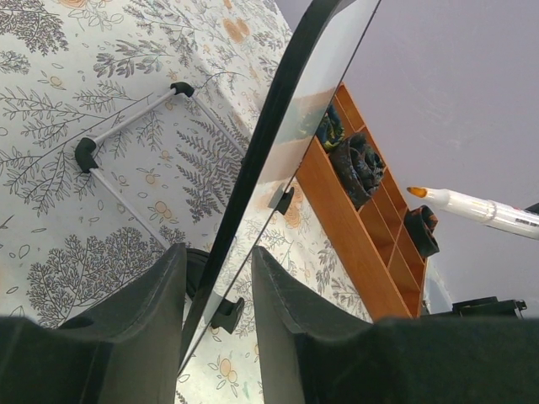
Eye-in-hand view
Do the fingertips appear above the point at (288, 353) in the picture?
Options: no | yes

yes

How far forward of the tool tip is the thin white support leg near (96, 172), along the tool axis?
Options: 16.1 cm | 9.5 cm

9.5 cm

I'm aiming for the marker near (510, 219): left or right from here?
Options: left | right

right

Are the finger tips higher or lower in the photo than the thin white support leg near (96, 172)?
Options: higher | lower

lower

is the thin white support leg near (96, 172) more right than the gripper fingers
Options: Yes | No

No

